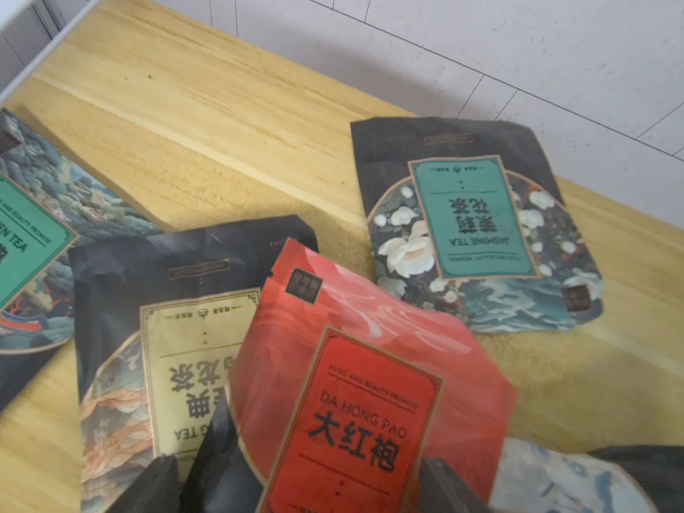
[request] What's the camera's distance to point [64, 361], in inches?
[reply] 3.7 in.
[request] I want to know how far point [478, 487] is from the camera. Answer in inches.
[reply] 3.6 in.
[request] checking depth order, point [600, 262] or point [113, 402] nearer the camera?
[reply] Point [113, 402].
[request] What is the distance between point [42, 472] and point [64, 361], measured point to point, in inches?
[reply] 1.1 in.
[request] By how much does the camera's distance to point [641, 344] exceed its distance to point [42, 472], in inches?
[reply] 2.1 in.
